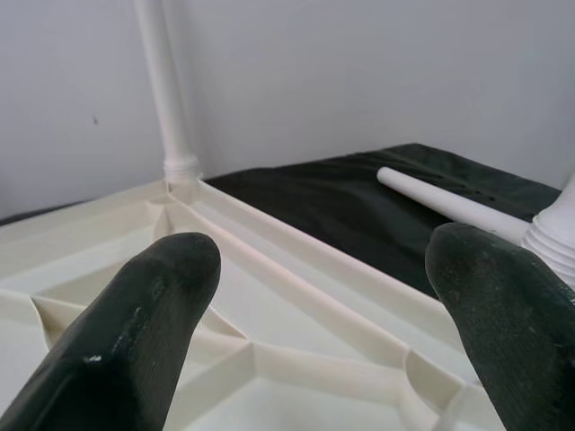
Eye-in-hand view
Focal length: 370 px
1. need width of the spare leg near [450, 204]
0.030 meters
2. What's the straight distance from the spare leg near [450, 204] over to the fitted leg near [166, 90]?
0.387 meters
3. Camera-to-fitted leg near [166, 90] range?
0.472 meters
